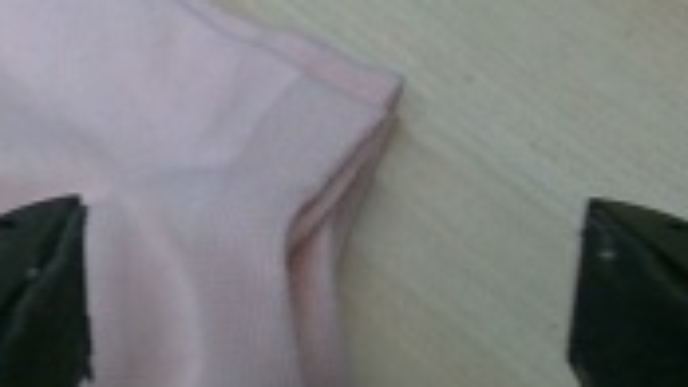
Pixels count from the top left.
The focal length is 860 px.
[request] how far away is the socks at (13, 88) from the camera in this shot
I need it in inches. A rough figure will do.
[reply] 7 in
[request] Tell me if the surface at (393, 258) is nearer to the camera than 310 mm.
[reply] yep
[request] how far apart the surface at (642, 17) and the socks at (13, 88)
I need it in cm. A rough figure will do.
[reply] 13 cm
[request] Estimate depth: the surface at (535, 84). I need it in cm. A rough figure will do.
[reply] 17 cm
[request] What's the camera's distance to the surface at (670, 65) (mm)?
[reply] 174 mm
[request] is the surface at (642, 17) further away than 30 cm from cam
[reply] nope
